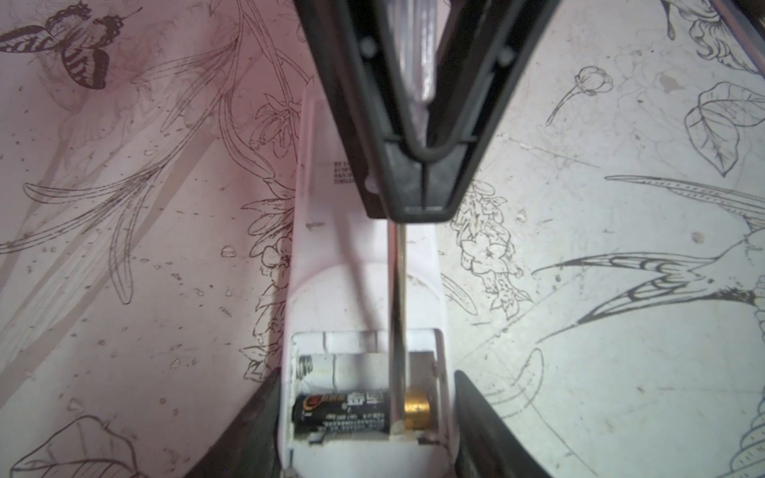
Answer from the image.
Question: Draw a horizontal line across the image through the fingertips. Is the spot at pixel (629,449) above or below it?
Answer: The spot at pixel (629,449) appears below the fingertips in the image.

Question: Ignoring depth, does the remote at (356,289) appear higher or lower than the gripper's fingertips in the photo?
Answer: The remote at (356,289) is higher in the photo.

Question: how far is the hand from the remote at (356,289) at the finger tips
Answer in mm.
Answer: 33 mm from the fingertips.

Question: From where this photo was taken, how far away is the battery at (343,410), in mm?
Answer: Its depth is about 83 mm.

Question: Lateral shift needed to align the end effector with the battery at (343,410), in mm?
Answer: I'd say 7 mm to the left.

